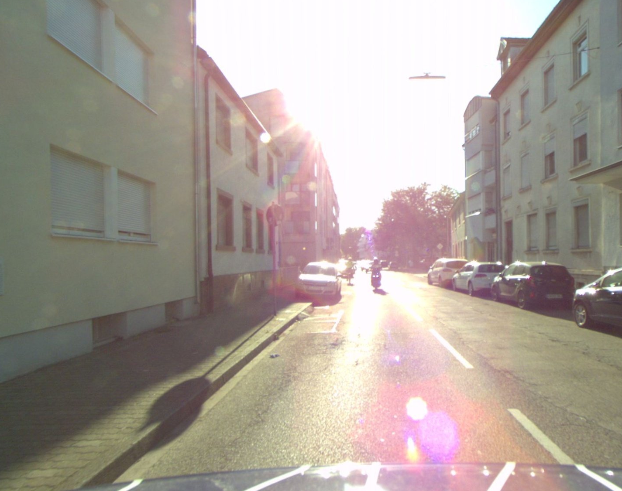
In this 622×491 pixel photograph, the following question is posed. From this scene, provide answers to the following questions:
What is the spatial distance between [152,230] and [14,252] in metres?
3.46

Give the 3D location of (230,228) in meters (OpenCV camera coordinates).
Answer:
(-2.44, -0.54, 13.61)

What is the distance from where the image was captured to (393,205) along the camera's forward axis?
77921mm

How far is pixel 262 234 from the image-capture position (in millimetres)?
17741

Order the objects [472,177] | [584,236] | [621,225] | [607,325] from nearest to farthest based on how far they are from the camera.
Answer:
[607,325], [621,225], [584,236], [472,177]

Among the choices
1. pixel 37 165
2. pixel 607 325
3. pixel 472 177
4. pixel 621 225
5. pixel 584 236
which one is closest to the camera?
pixel 37 165

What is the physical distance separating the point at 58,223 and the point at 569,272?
1609 cm

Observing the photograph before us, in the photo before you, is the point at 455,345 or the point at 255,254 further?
the point at 255,254

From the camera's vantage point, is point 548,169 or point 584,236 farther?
point 548,169

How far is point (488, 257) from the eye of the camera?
84.6 ft

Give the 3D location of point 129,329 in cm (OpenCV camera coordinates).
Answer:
(-331, 160, 814)

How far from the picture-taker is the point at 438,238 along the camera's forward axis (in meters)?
60.9

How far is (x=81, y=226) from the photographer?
711 centimetres

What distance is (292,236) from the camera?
38.0m

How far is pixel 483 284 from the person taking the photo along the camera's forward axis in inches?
609

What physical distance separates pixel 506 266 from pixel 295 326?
16059 mm

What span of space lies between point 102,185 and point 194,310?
172 inches

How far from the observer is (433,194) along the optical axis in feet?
251

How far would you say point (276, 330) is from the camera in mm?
9507

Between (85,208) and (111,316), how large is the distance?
6.19 feet

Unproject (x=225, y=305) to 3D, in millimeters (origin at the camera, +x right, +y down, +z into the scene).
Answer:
(-2469, 1868, 12732)

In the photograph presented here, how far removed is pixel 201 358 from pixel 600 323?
7.56 m

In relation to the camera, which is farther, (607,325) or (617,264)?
(617,264)
